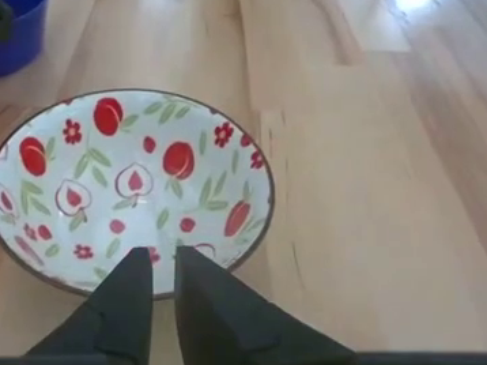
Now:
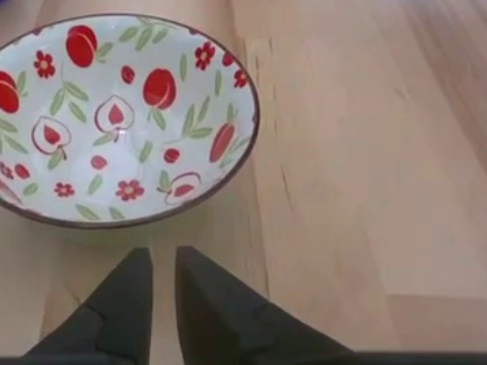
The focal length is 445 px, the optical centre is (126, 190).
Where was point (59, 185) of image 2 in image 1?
[78, 247]
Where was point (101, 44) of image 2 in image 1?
[126, 115]
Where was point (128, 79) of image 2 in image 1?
[149, 149]
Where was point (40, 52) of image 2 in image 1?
[69, 120]
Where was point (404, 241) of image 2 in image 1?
[410, 322]
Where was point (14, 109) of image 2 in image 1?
[41, 172]
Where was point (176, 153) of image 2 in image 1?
[192, 222]
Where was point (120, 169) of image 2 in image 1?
[137, 234]
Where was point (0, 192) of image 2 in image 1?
[23, 253]
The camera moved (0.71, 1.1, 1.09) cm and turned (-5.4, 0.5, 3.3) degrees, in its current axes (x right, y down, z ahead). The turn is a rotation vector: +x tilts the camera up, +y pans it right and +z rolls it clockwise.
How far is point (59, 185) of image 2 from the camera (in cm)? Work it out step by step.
Same point in image 1: (78, 247)
Lens distortion: small
Corrected for the turn = (78, 247) rotated by (5.4, -0.5, -3.3) degrees = (77, 208)
Shift in y = 208 - 185 = 23 px
Pixels from centre = 208 - 190 = 18 px
Depth = (focal length × move down - pixels from centre × move ahead) / shift = (445 × 1.1 - 18 × 1.09) / 23 = (489.5 - 19.62) / 23 = 469.88 / 23 = 20.4 cm
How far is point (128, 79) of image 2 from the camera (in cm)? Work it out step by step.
Same point in image 1: (149, 149)
Lens distortion: small
Corrected for the turn = (149, 149) rotated by (5.4, -0.5, -3.3) degrees = (142, 105)
Shift in y = 105 - 79 = 26 px
Pixels from centre = 105 - 190 = -85 px
Depth = (focal length × move down - pixels from centre × move ahead) / shift = (445 × 1.1 - (-85) × 1.09) / 26 = (489.5 - (-92.65)) / 26 = 582.15 / 26 = 22.4 cm
